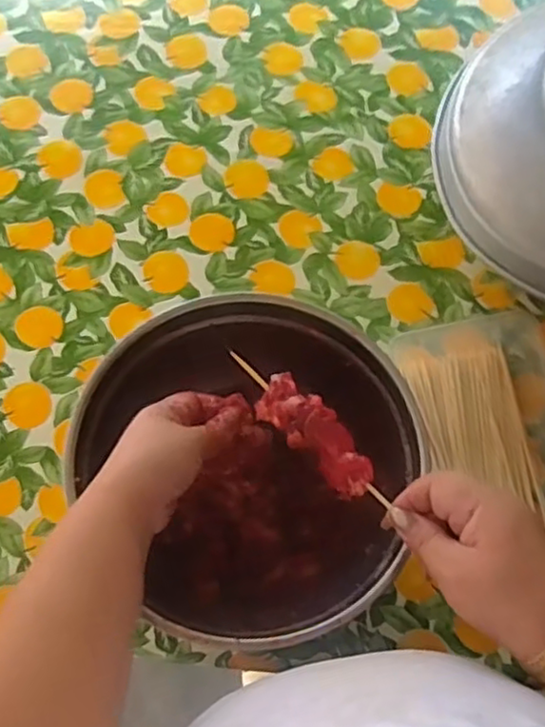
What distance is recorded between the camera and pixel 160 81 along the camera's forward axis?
82.0 cm

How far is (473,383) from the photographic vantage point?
68.1 cm

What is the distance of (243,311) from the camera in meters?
0.58

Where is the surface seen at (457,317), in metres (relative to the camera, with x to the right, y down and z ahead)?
(0.195, -0.040, 0.726)

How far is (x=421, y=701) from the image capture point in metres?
0.32

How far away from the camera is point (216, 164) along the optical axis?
0.78 m

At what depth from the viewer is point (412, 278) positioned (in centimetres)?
74.1

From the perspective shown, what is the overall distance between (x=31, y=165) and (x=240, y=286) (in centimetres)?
27.3

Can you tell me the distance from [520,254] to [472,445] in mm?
182

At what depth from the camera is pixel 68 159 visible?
778 mm

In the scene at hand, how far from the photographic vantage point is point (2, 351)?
68.2 cm

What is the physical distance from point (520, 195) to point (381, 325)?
17.9 centimetres

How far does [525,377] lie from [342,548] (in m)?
0.28

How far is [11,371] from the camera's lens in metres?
0.67

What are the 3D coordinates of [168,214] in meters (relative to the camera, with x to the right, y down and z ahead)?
(-0.114, -0.153, 0.755)

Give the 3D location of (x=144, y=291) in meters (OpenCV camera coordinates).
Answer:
(-0.137, -0.067, 0.718)
